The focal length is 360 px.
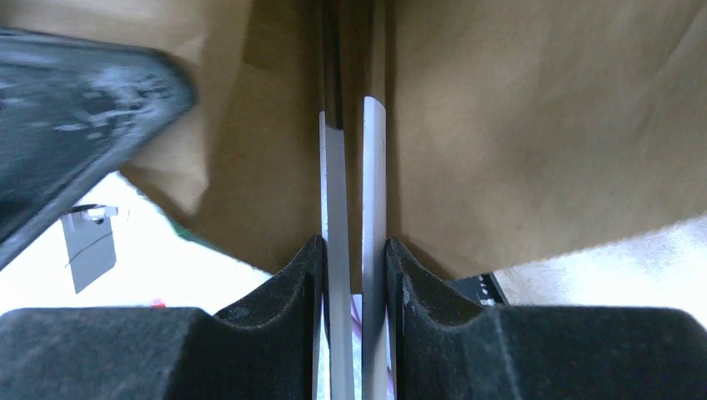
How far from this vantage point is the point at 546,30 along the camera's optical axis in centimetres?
12.9

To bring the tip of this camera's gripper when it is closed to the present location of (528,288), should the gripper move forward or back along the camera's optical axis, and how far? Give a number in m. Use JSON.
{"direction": "forward", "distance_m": 0.071}

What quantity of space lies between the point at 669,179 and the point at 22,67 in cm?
17.3

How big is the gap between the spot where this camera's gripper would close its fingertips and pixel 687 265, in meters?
0.142

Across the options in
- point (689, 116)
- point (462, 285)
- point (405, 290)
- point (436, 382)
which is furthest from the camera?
point (462, 285)

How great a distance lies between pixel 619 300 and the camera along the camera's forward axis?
177 millimetres

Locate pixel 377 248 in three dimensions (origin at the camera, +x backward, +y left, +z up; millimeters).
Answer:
(-136, -6, -17)

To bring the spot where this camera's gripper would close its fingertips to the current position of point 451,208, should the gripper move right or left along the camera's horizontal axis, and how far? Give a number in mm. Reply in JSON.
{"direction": "right", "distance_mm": 38}

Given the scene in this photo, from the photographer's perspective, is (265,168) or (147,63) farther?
(265,168)

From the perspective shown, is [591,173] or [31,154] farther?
[591,173]

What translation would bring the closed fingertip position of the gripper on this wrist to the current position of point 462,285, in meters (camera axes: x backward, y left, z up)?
(-0.113, -0.076, -0.043)

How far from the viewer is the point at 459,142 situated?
0.142 meters

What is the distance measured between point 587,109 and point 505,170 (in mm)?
35

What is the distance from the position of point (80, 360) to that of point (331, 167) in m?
0.115

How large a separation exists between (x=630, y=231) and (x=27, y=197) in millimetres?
173

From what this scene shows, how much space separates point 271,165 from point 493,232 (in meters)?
0.088

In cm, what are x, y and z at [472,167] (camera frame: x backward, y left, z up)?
(-14.1, -4.4, 1.5)

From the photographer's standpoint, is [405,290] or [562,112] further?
[562,112]

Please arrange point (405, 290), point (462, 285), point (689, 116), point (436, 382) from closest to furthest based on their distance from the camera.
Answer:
1. point (436, 382)
2. point (405, 290)
3. point (689, 116)
4. point (462, 285)

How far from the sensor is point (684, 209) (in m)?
0.117

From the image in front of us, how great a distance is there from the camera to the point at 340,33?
0.446ft

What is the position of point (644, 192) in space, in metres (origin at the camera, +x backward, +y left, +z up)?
(-0.122, -0.098, 0.004)

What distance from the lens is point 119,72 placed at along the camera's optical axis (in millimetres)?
67

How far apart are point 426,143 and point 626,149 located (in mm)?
70

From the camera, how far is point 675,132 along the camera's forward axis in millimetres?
118

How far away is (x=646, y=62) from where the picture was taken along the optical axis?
0.121 metres

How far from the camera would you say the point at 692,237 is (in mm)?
150
